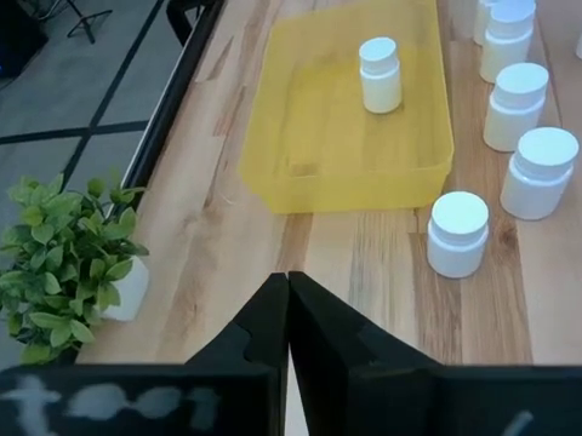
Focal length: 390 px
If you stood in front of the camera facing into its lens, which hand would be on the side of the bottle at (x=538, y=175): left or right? Left
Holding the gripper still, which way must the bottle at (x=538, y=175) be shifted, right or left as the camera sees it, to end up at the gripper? Left
